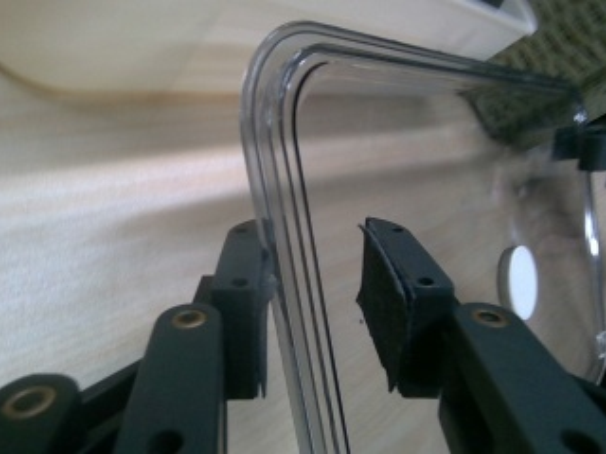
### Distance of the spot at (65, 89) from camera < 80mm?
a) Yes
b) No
b

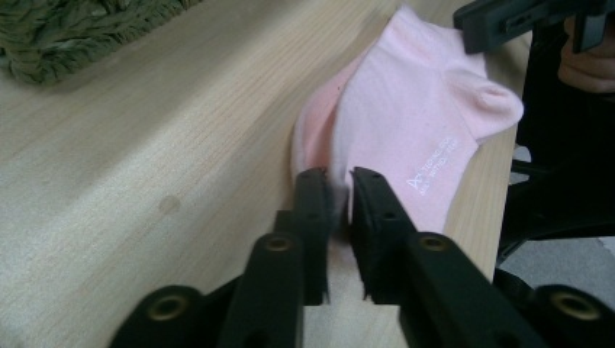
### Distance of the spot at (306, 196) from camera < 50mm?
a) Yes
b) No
b

